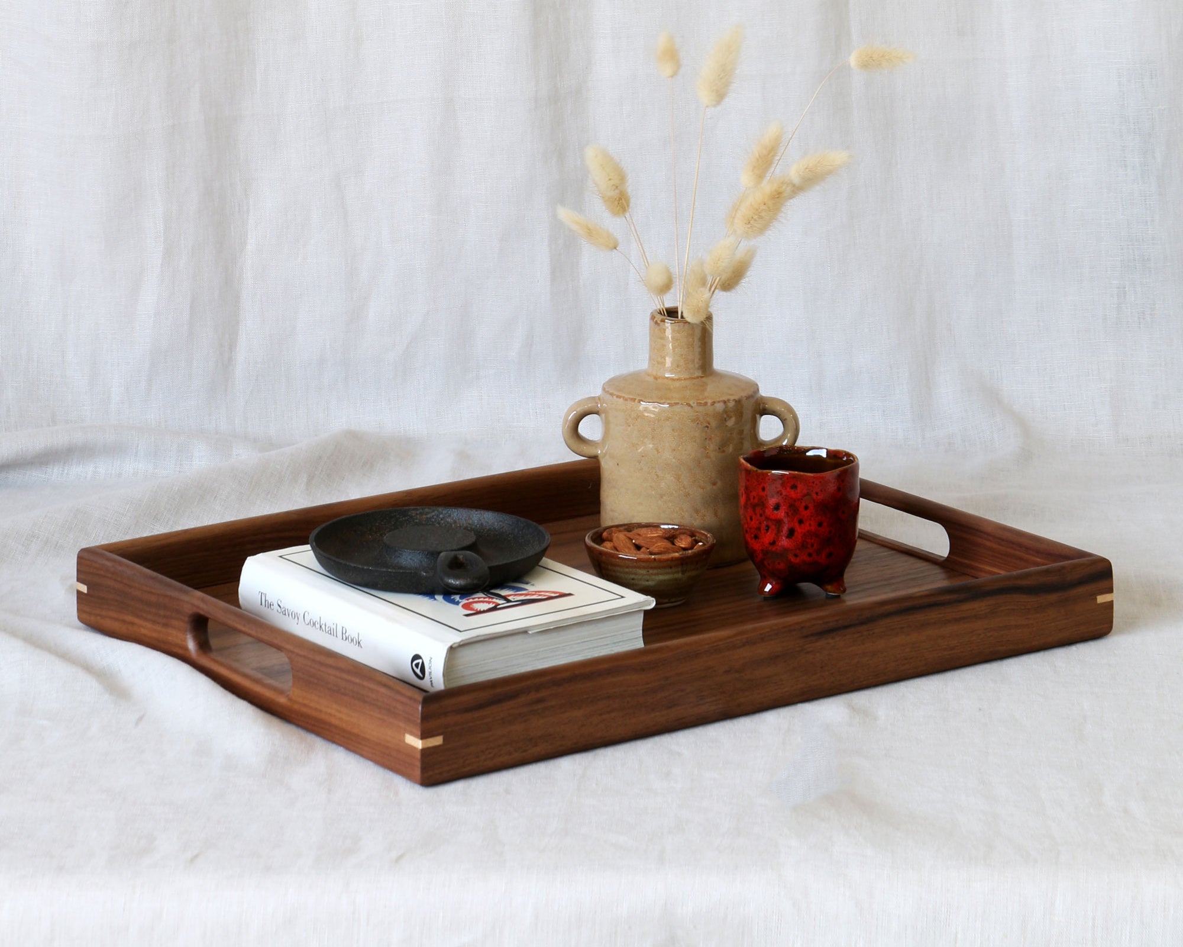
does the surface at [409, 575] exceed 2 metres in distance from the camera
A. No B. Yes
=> A. No
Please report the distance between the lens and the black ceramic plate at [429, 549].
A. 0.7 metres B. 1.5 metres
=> B. 1.5 metres
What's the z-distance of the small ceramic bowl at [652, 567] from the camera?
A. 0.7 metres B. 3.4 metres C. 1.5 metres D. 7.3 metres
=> C. 1.5 metres
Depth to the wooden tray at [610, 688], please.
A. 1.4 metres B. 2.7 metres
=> A. 1.4 metres
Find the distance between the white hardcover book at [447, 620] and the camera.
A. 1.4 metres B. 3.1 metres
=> A. 1.4 metres
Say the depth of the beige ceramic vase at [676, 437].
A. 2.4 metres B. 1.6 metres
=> B. 1.6 metres
